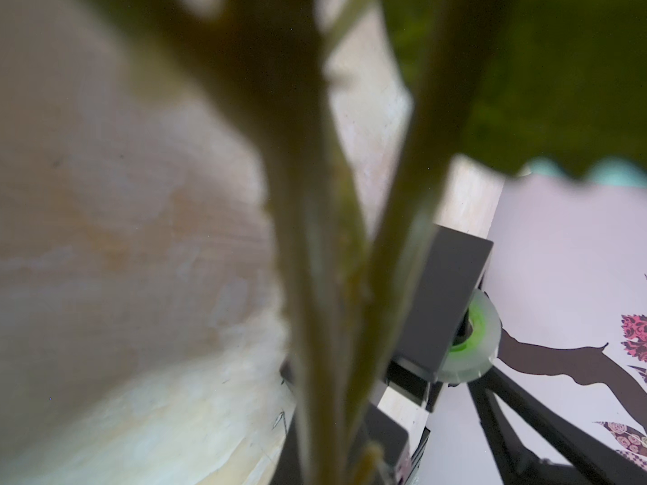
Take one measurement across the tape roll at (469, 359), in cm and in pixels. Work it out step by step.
Physical size ≈ 3.9 cm
Edge pixels: (458, 383), (493, 305)
Apparent size = √((493 − 458)² + (383 − 305)²) = 85 px
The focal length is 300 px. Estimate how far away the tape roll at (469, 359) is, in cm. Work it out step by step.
Depth = focal length × physical size / apparent size = 300 × 3.9 / 85 = 13.8 cm
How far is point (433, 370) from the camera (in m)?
0.123
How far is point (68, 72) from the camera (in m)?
0.053
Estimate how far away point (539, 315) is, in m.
0.588
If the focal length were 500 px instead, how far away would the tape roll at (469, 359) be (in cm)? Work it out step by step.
Depth = focal length × physical size / apparent size = 500 × 3.9 / 85 = 22.9 cm
